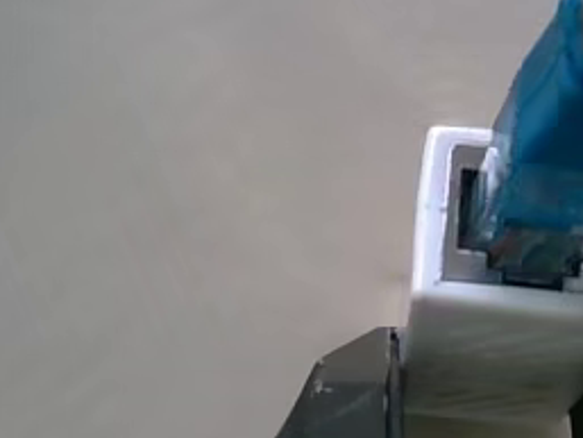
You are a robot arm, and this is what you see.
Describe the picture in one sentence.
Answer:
A white, box-like piece with a translucent blue part in its opening sits at the right beside a dark gripper finger, against a plain greyish-beige surface.
Verify: the white coupler at column 518, row 309 has smaller depth from the camera than the spot at column 472, row 12.
Answer:
yes
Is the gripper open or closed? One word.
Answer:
Closed
how far is it the spot at column 377, row 271 to the white coupler at column 518, row 309
Measure in millimeters. Leave out the unit.
Answer:
35
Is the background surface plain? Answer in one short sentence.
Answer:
Yes, the background surface is plain.
If I'm looking through this camera, how far away is the spot at column 259, row 132 in millimeters? Leave out the unit.
Answer:
116
